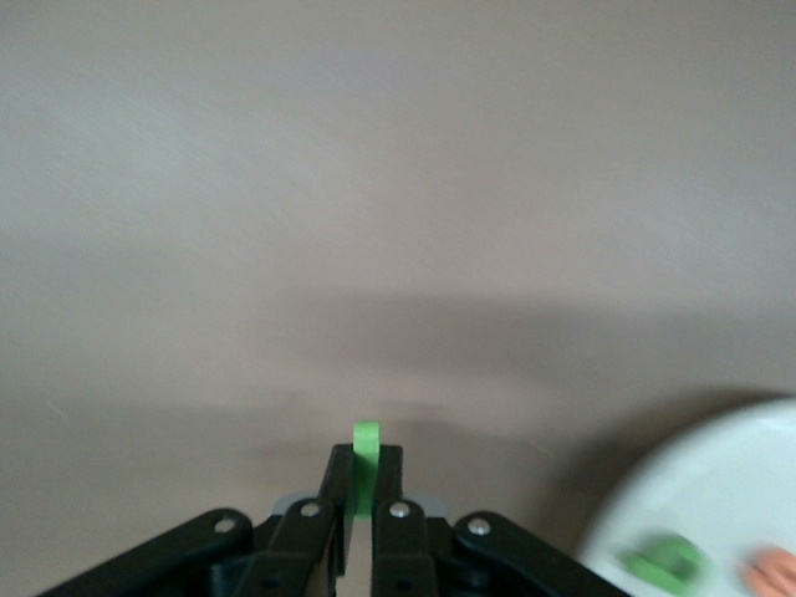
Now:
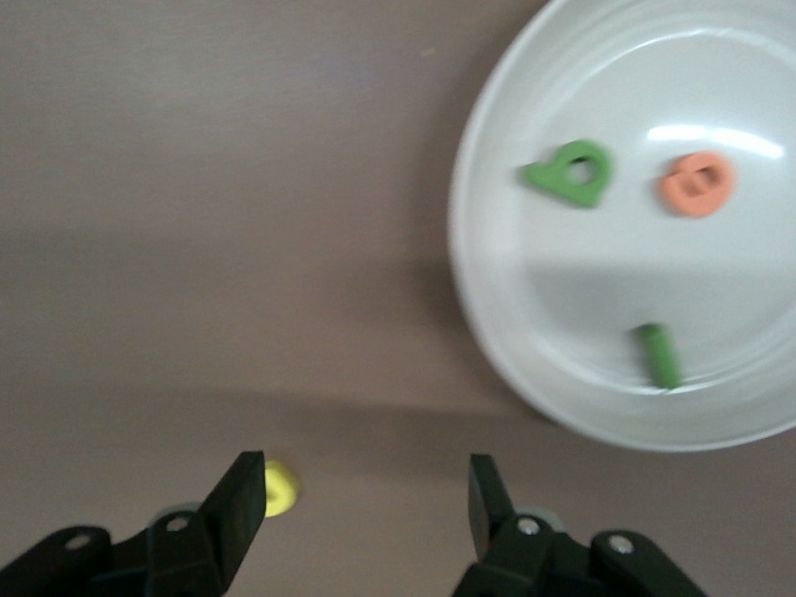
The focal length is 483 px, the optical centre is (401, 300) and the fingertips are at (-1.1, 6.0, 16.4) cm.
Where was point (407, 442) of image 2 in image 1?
out of view
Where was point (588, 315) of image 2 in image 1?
out of view
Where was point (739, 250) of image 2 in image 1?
out of view
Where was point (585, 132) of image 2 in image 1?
[680, 524]
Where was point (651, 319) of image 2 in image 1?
out of view
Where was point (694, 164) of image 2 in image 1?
[777, 564]
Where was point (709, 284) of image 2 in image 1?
out of view
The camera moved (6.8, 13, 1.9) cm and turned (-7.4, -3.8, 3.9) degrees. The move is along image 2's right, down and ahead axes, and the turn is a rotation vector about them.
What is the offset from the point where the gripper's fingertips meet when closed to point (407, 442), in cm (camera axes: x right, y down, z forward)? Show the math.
Match in image 1: out of view, so can't triangulate
Depth ≈ 23.5 cm
Right of the camera = (x − centre x) × depth ÷ focal length = (407 − 401) × 23.5 ÷ 483 = 0.3 cm
Down from the camera = (y − centre y) × depth ÷ focal length = (442 − 300) × 23.5 ÷ 483 = 6.9 cm
From the fingertips = (right, down, depth) − fingertips = (0.3, 6.9, 23.5) − (-1.1, 6.0, 16.4) = (1.4, 0.9, 7.1) cm
Would the fingertips close on that exact spot? no
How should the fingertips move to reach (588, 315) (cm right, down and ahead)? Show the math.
Match in image 1: out of view, so can't triangulate
Depth ≈ 21.0 cm
Right of the camera = (x − centre x) × depth ÷ focal length = (588 − 401) × 21.0 ÷ 483 = 8.1 cm
Down from the camera = (y − centre y) × depth ÷ focal length = (315 − 300) × 21.0 ÷ 483 = 0.7 cm
From the fingertips = (right, down, depth) − fingertips = (8.1, 0.7, 21.0) − (-1.1, 6.0, 16.4) = (9.2, -5.3, 4.6) cm
Would the fingertips close on that exact spot? no
